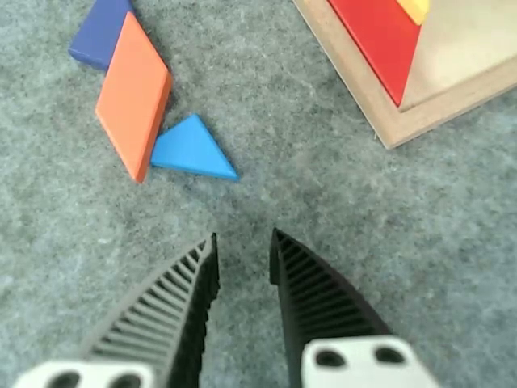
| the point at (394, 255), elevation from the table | 0.0 inches |
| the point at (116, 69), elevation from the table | 0.7 inches |
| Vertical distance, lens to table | 5.9 inches |
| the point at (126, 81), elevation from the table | 0.7 inches |
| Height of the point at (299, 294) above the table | 1.9 inches |
